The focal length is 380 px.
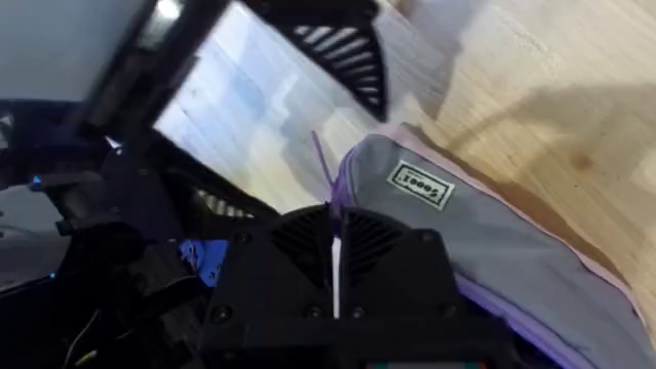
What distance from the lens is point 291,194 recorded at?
1.228 ft

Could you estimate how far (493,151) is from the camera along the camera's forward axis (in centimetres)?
27.8

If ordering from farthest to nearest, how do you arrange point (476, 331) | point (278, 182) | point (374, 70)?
point (278, 182)
point (374, 70)
point (476, 331)

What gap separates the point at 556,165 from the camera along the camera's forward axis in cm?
26.0

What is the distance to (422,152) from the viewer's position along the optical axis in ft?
0.851

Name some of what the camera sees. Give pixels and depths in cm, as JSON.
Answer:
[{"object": "small label", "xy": [420, 185], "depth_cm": 24.0}]

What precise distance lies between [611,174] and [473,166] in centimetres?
8.6

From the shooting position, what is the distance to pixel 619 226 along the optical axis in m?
0.248

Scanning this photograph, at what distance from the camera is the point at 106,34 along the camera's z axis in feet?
0.483

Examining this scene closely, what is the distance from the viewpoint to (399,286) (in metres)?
0.123

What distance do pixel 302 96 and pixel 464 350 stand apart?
0.944ft

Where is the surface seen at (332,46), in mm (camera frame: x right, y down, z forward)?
(0, -64, 180)

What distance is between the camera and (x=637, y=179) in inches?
9.45

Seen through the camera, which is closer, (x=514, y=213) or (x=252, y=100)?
(x=514, y=213)

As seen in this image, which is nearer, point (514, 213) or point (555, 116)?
point (514, 213)

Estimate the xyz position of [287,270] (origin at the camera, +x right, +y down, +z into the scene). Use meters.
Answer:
(-0.016, 0.032, 0.133)

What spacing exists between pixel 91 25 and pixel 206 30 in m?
0.042

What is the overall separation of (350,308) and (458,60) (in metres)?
0.227
